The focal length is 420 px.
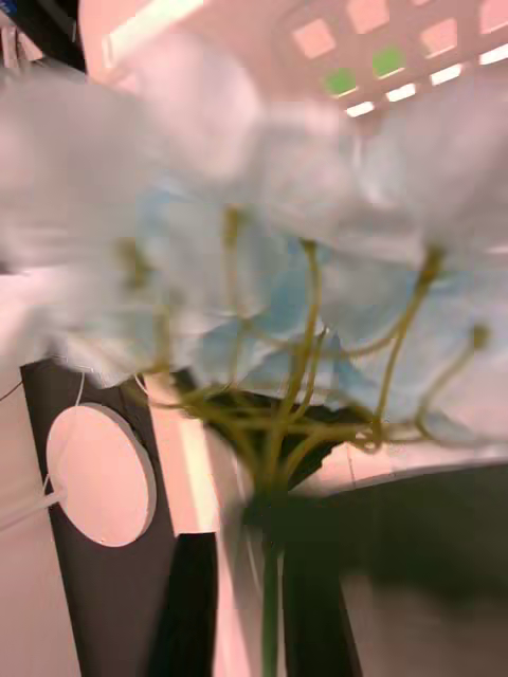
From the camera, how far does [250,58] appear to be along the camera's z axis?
184mm

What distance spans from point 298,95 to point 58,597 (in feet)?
2.13

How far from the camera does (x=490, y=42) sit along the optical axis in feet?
0.67

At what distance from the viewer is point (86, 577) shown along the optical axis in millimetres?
513

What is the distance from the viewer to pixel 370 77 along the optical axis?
0.735 ft

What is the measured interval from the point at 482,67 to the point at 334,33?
3.35 inches

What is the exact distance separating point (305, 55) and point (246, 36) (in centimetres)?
3.5

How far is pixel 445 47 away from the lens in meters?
0.21

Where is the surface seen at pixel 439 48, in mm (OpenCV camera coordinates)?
(96, -148, 209)

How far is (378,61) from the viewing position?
213mm

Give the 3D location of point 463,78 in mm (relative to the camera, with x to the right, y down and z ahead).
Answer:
(113, -139, 219)

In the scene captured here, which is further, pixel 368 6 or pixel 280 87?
pixel 280 87

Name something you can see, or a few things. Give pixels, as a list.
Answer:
- blue flower [265,286]

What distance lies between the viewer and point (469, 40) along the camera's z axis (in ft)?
0.67

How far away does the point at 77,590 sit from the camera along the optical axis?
52.9cm

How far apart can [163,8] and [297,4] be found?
0.06 m
